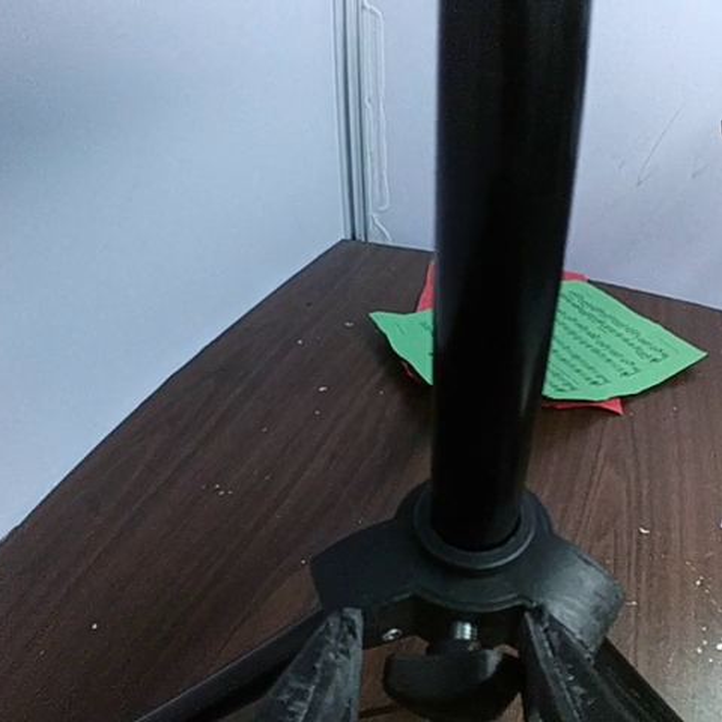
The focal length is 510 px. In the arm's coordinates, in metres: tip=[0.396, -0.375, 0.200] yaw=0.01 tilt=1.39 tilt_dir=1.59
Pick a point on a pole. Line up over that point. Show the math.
Pole: at (513, 53)
Going straight down, the gripper lands at: (440, 634)
Gap right in the picture ≈ 0.009 m
Gap up in the picture ≈ 0.013 m
Picture right, in the arm's axes = (cos(yaw), sin(yaw)) = (cos(0.01), sin(0.01)) = (1.000, 0.010)
Picture up, in the arm's axes = (-sin(yaw), cos(yaw)) = (-0.010, 1.000)
Move = gap right × picture right + gap up × picture up = 0.009 × (1.000, 0.010) + 0.013 × (-0.010, 1.000) = (0.009, 0.013) m
Goal = tip + move = (0.396, -0.375) + (0.009, 0.013) = (0.405, -0.362) m
Distance to move = √(0.009² + 0.013²) = 0.016 m
Lined up before moving (within 0.02 m)? 0.016 < 0.02, so yes
